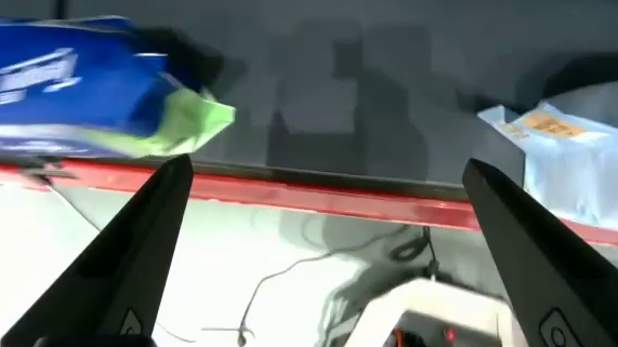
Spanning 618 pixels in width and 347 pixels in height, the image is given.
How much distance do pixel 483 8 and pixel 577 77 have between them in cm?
7.5

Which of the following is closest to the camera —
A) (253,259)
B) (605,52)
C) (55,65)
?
(55,65)

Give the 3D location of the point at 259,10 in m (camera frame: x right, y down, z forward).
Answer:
(-0.036, -0.116, 0.255)

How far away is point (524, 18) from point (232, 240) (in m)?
1.020

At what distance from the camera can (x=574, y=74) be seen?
0.769 ft

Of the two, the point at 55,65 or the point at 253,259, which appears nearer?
the point at 55,65

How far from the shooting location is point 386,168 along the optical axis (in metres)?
0.238

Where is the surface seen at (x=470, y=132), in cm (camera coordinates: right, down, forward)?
(10.5, -2.7, 23.7)

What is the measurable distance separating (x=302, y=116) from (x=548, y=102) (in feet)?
0.522

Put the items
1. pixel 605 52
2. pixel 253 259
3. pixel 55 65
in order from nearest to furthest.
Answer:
pixel 55 65 < pixel 605 52 < pixel 253 259

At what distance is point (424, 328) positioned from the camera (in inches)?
34.58

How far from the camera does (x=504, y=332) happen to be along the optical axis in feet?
2.788

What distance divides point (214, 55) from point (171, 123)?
0.242 ft

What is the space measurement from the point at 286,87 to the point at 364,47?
60 mm

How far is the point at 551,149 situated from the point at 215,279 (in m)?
1.083

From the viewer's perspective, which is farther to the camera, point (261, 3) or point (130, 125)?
point (261, 3)

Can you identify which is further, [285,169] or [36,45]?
[285,169]

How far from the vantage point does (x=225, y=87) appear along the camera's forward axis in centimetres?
25.1

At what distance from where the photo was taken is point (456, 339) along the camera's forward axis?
0.870 meters

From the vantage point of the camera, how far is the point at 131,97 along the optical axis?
0.154 meters

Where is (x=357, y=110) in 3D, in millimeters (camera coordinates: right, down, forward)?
(32, -42, 243)

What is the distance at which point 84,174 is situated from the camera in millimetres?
268

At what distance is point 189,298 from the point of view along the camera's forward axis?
1.154 metres
